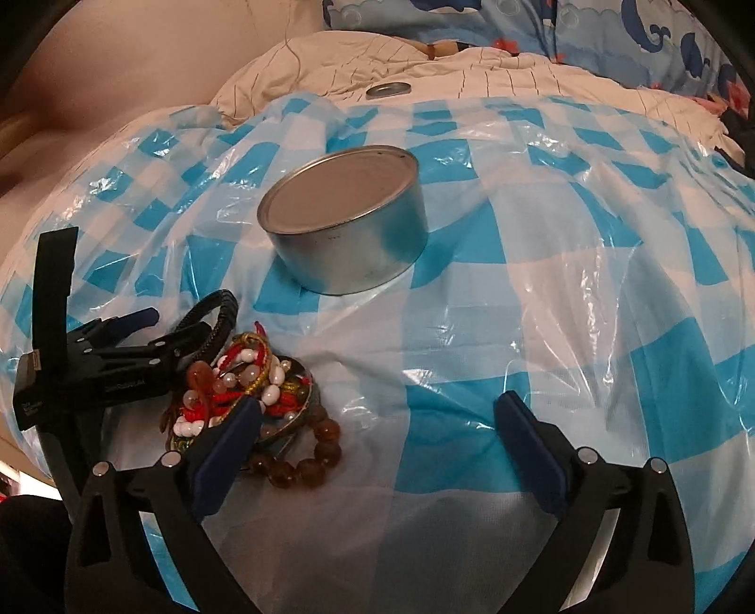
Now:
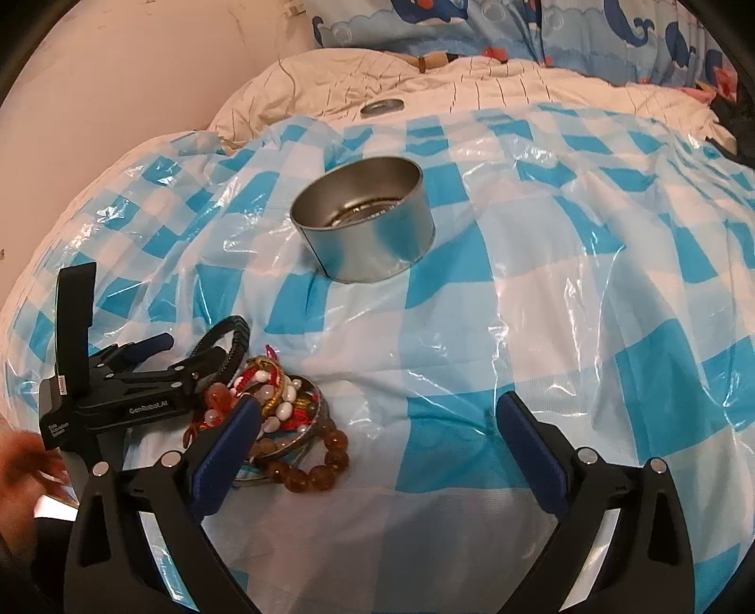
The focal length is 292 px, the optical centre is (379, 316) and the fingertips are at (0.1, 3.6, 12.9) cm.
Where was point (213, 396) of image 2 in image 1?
[195, 375]
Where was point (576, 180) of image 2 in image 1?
[590, 170]
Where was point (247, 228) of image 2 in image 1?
[243, 199]
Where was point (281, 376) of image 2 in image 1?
[269, 355]
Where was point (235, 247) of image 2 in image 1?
[229, 217]
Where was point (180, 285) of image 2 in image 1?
[169, 257]
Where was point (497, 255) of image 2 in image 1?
[509, 237]
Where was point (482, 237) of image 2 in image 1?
[495, 216]
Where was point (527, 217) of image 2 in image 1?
[541, 200]
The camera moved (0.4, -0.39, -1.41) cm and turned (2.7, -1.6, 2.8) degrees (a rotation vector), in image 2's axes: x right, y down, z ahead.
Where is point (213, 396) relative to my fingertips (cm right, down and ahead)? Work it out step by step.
Same point in image 1: (195, 375)
Lens distortion: too large to triangulate
Depth by eye ≈ 14.2 cm
Right of the camera ≈ -9.4 cm
Down from the camera ≈ 4.5 cm
From the fingertips = (right, down, depth) - fingertips = (-9.4, 4.5, 14.2) - (0.1, 3.6, 12.9) = (-9.5, 0.9, 1.3) cm
Between the fingers? no
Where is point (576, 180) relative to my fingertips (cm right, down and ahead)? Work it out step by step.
Same point in image 1: (590, 170)
Lens distortion: too large to triangulate
Depth by eye ≈ 18.3 cm
Right of the camera ≈ 16.6 cm
Down from the camera ≈ -11.5 cm
From the fingertips = (right, down, depth) - fingertips = (16.6, -11.5, 18.3) - (0.1, 3.6, 12.9) = (16.5, -15.1, 5.4) cm
Between the fingers? no
